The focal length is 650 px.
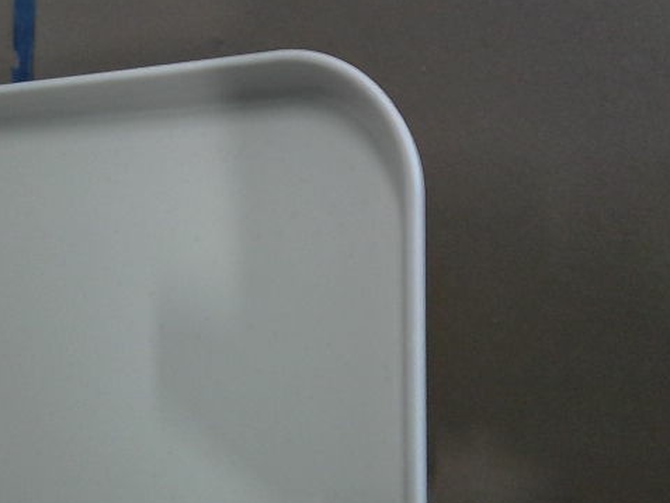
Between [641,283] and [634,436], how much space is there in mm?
44

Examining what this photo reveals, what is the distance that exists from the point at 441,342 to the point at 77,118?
0.139 m

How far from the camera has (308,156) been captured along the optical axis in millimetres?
191

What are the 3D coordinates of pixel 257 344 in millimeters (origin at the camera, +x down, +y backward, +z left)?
(27, -193, 23)

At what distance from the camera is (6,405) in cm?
22.2

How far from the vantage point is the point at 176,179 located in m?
0.202

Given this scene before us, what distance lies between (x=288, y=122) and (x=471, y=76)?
0.059 m

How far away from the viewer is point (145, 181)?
0.675 feet

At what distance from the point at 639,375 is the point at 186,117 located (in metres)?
0.157

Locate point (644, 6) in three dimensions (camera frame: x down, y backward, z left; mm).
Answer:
(-72, -184, -91)

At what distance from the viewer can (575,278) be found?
0.628ft

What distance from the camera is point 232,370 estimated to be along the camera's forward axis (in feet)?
0.640

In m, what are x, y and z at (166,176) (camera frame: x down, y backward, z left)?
(-0.023, -0.203, 0.052)

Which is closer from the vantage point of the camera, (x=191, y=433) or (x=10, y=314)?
(x=191, y=433)

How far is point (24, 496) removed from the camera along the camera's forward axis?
0.218m

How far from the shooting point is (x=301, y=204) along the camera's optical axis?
19.0cm

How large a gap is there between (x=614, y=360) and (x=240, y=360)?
10.9 cm

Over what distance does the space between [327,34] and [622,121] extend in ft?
0.320

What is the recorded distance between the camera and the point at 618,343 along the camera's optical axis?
188mm

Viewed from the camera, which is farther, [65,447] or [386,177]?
[65,447]

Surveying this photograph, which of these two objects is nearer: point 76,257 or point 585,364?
point 585,364
